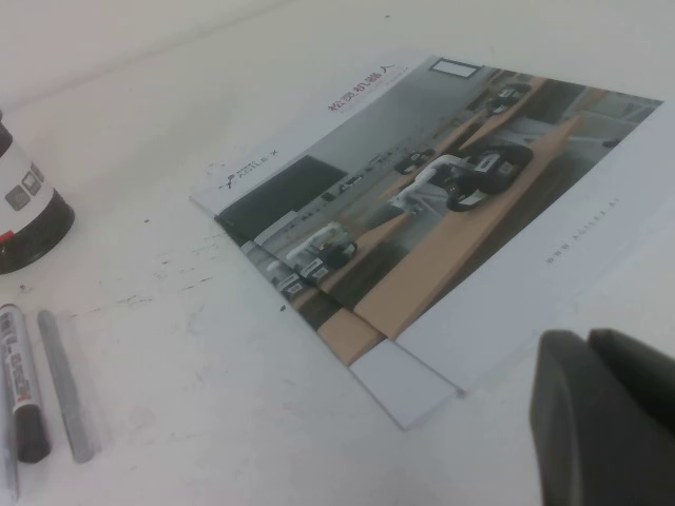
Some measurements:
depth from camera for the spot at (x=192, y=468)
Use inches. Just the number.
12.1

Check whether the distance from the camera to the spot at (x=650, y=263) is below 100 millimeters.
Nope

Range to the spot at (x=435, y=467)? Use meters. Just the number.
0.261

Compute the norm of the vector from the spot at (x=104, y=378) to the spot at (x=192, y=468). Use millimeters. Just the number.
101

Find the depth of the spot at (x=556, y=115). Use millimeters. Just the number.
401

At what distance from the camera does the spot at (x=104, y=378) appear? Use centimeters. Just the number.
37.9

